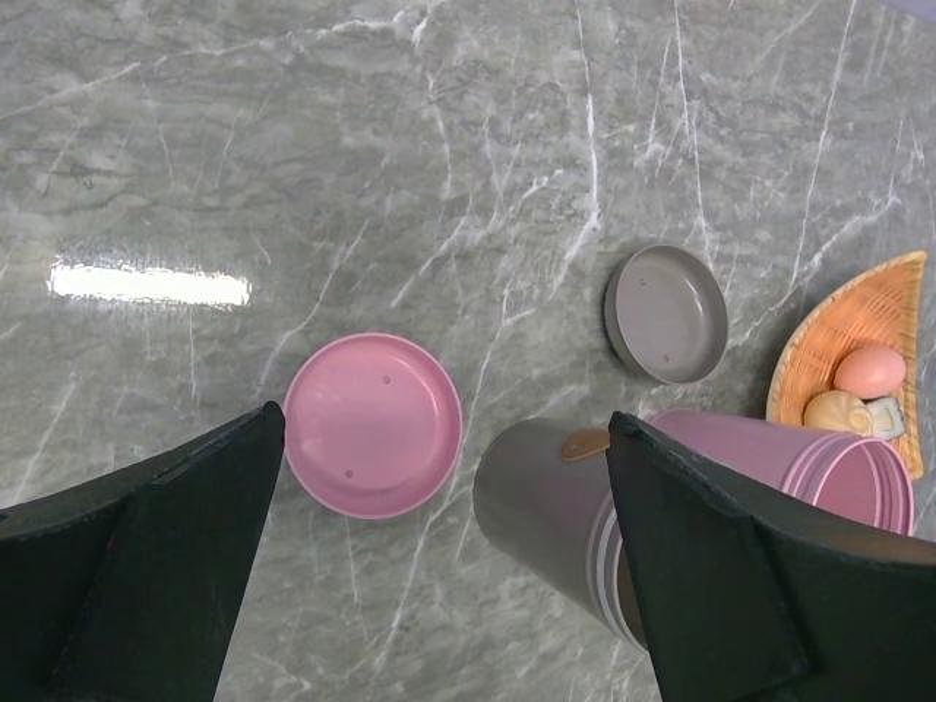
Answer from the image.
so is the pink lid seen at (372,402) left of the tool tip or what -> yes
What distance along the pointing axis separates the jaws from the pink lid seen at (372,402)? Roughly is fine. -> 13 centimeters
